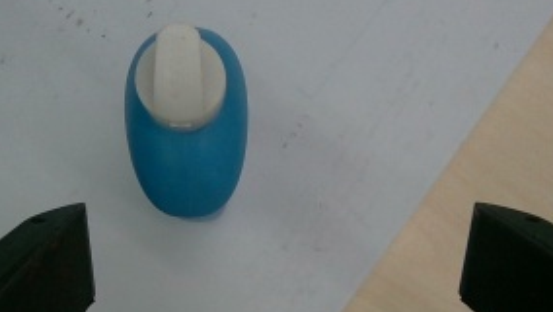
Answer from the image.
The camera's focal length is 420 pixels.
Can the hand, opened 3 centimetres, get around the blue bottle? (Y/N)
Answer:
N
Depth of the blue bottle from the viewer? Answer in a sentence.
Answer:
It's roughly 14.6 centimetres from the lens.
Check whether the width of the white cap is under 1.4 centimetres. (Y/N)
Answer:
N
